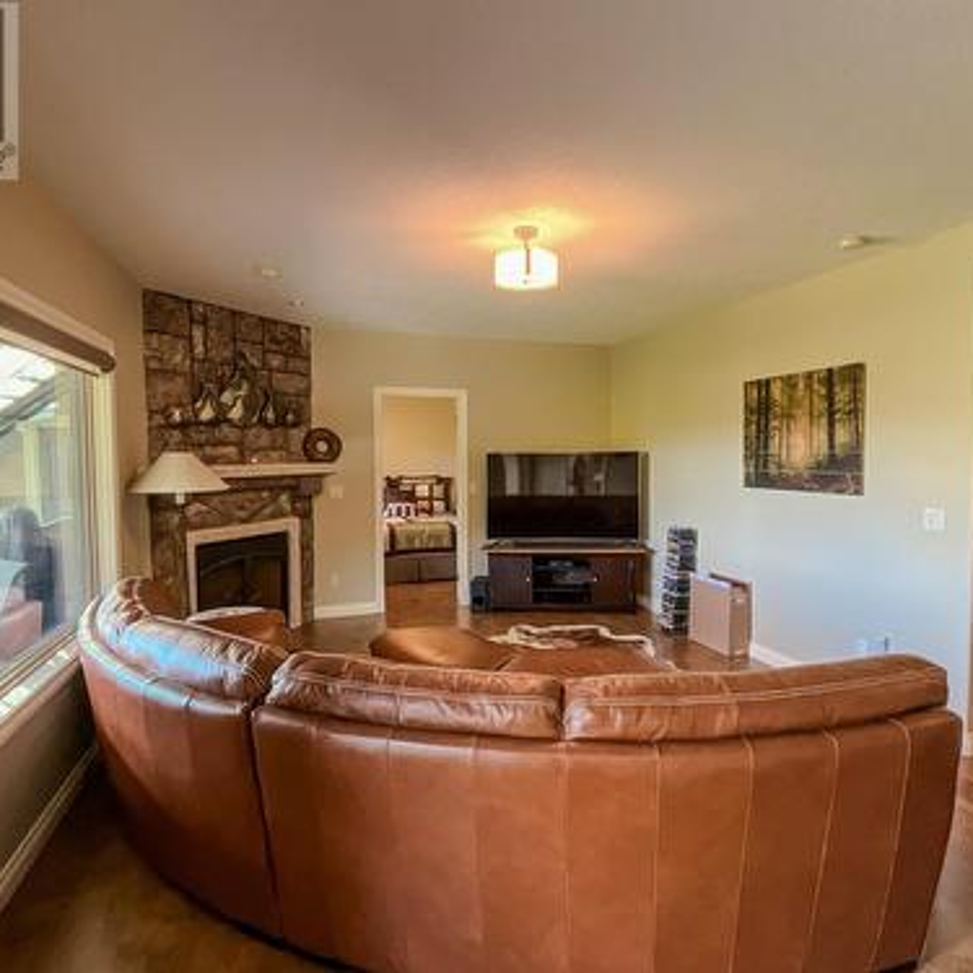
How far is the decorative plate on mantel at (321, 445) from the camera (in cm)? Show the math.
Edges: (300, 445), (342, 445)
Physical size ≈ 35.9 cm
Size in pixels = 342 - 300 = 42 px
Focal length ≈ 680 px
Distance = focal length · physical size / size in pixels = 680 · 35.9 / 42 = 581.2 cm
